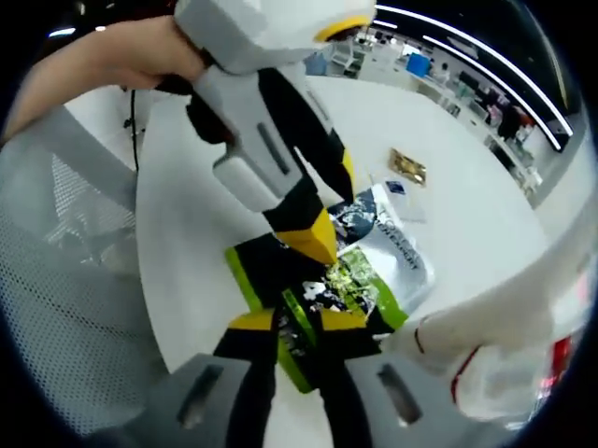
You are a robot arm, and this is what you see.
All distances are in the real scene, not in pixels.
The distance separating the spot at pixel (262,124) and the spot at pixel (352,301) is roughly 0.123 meters.
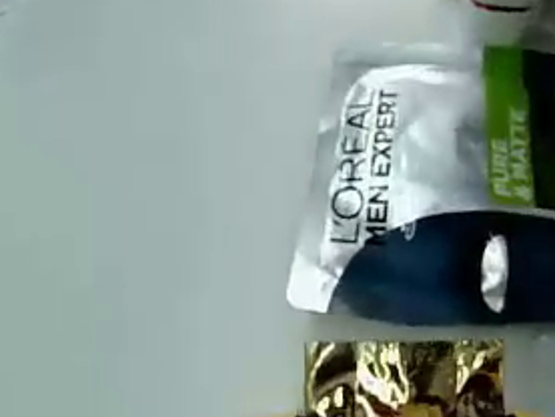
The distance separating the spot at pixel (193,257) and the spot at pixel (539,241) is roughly 0.123 meters.
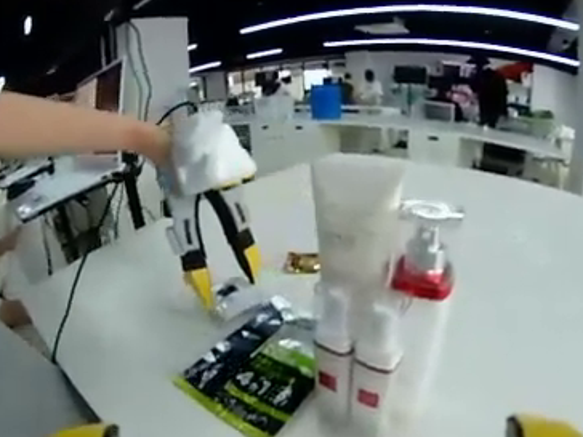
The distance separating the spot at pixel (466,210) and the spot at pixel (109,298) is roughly 0.685 meters.
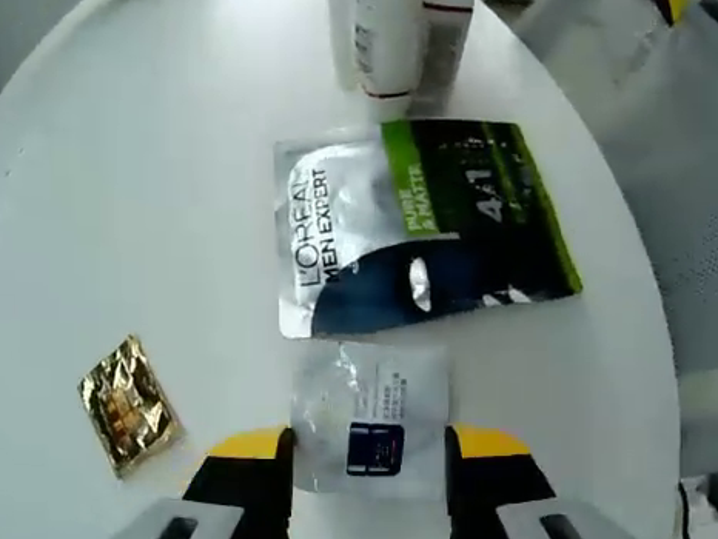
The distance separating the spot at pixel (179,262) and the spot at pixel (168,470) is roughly 0.112 meters.
